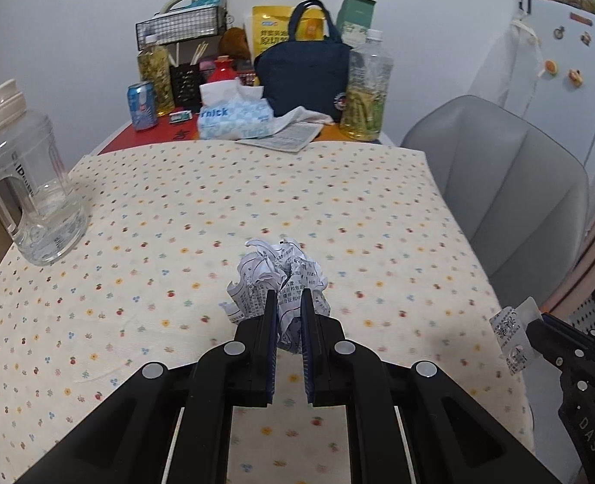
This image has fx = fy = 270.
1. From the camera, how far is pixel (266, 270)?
About 14.0 cm
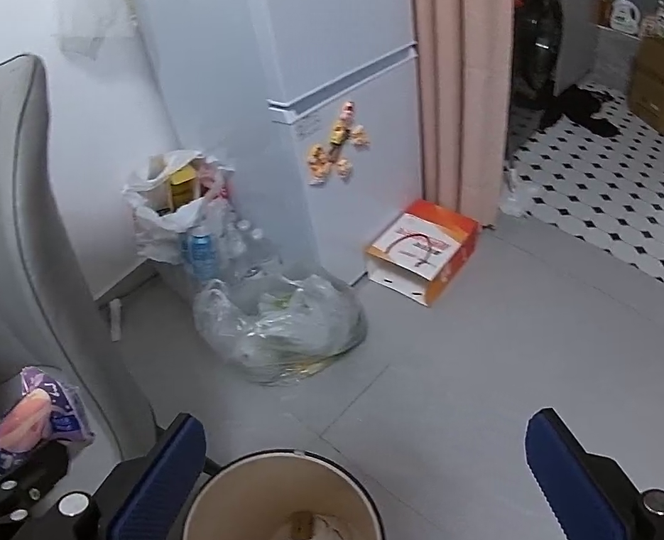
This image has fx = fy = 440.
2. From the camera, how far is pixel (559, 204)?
About 135.6 cm
